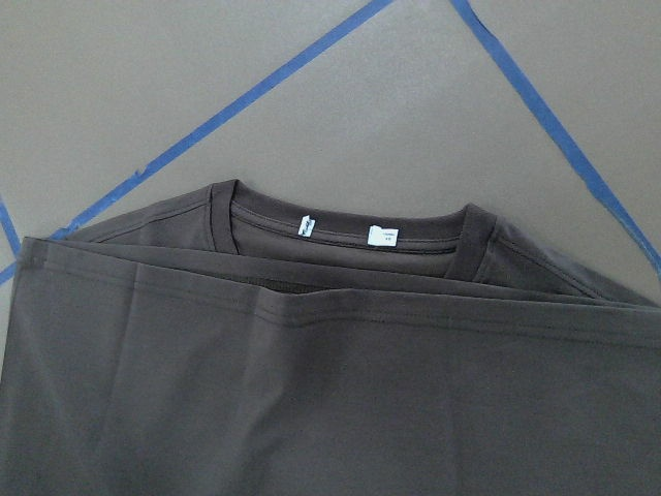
Operator: camera to the spot at pixel x=559, y=117 distance pls
(Unit: meters) Leave out the unit.
Robot: 0.300
Operator: What's the z-distance of the spot at pixel x=524, y=66 from the camera, in meters? Leave out the unit.
Robot: 0.308
Operator: How far back from the lens is the spot at pixel x=226, y=90, in meters? Leave out the unit.
Robot: 0.361
Operator: Find the depth of the spot at pixel x=574, y=149. (Unit: meters) Leave out the unit.
Robot: 0.295
